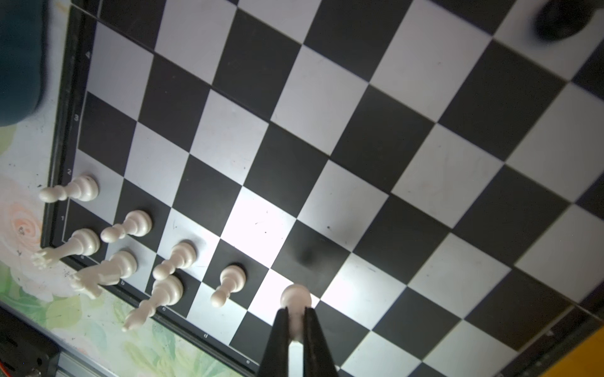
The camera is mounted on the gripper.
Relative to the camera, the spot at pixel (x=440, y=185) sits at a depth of 10 centimetres.
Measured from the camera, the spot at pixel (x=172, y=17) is 11 centimetres away.
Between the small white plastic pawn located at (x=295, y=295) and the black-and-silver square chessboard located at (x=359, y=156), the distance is 7 centimetres.
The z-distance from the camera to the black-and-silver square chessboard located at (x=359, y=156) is 11 centimetres.
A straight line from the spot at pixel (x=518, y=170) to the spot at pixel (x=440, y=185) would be 3 centimetres long.
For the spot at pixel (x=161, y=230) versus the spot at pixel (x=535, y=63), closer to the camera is the spot at pixel (x=535, y=63).
